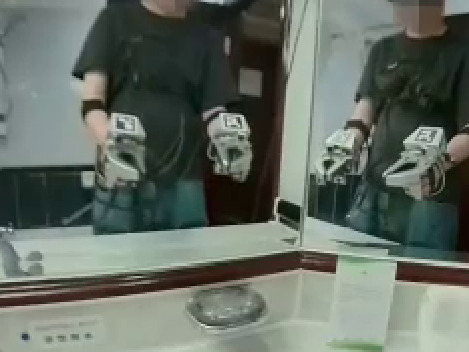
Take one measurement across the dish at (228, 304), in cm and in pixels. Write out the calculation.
True span ~ 10.4 cm
Edge pixels: (190, 314), (264, 303)
Span in the image = sqrt((264 - 190)**2 + (314 - 303)**2) = 75 px
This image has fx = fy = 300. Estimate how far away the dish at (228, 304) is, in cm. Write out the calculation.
Distance from the camera = focal length * true span / span in the image = 300 * 10.4 / 75 = 41.6 cm
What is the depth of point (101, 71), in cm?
77.0
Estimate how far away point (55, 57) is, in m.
1.772
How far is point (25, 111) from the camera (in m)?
1.763
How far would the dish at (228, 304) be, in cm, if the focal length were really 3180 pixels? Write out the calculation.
Distance from the camera = focal length * true span / span in the image = 3180 * 10.4 / 75 = 441.0 cm
